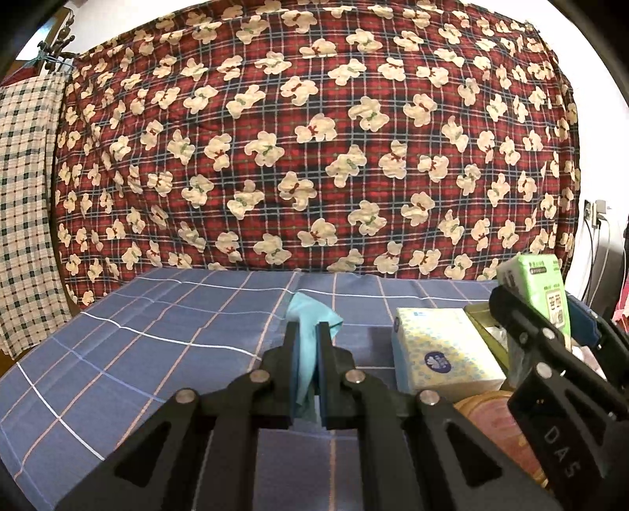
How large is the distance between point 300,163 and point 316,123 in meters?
0.086

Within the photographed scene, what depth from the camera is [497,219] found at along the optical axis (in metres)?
0.439

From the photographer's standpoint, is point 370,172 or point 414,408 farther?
point 370,172

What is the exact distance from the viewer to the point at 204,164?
1.387 ft

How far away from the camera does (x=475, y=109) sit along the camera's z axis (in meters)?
0.348

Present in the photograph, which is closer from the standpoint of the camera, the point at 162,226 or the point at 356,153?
the point at 356,153

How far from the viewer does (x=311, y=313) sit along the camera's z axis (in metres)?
0.133

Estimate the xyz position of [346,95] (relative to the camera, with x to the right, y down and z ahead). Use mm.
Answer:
(74, -326, 363)

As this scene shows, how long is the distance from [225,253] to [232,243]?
0.035m

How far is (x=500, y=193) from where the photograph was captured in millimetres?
416

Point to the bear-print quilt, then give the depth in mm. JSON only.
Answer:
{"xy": [315, 138], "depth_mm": 396}

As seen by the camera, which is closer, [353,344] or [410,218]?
[353,344]

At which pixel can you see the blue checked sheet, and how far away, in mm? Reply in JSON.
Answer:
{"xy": [138, 334], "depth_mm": 269}

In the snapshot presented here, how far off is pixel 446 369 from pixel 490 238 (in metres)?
0.469

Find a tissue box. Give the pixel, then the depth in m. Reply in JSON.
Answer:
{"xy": [440, 350], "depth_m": 0.184}

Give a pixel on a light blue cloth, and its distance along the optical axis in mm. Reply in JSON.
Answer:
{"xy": [305, 354], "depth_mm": 107}

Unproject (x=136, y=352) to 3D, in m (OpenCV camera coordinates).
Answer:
(-0.217, 0.106, 0.234)

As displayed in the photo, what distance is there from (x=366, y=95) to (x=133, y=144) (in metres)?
0.535

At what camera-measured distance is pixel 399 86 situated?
0.345m

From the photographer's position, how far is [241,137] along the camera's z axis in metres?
0.405

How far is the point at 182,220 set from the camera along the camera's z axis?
476mm
